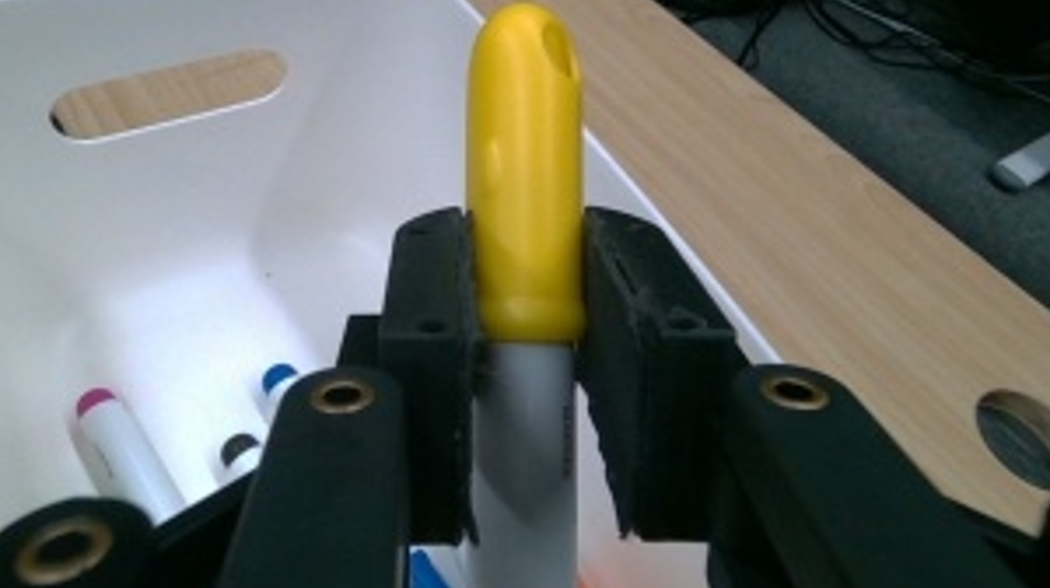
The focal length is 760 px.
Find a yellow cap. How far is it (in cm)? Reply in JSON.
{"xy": [526, 173], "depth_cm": 10.4}
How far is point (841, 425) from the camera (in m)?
0.064
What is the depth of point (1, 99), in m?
0.239
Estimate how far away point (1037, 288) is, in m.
1.321
